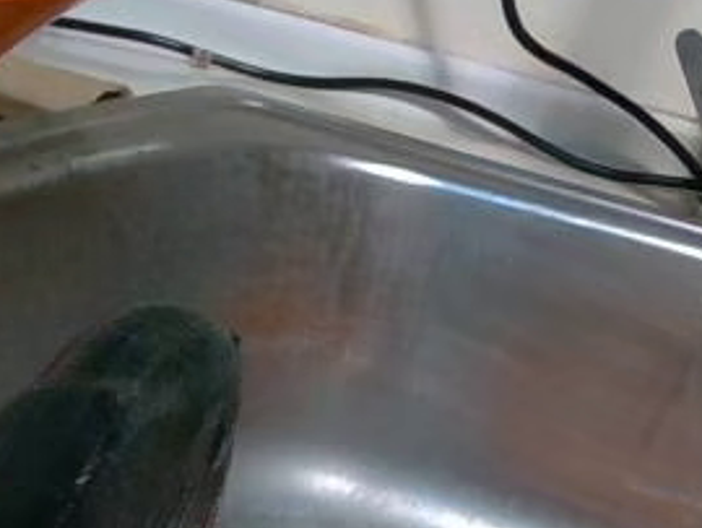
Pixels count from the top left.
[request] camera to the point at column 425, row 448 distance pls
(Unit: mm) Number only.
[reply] 493
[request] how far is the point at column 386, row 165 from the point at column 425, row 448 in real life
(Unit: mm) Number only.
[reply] 136
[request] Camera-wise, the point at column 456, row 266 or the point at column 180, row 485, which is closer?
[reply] point at column 180, row 485
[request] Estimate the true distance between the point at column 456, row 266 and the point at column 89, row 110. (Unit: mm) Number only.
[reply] 167
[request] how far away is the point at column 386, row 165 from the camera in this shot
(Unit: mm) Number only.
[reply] 467
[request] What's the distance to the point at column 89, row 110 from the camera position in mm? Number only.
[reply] 430
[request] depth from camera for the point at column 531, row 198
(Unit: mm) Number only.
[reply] 460
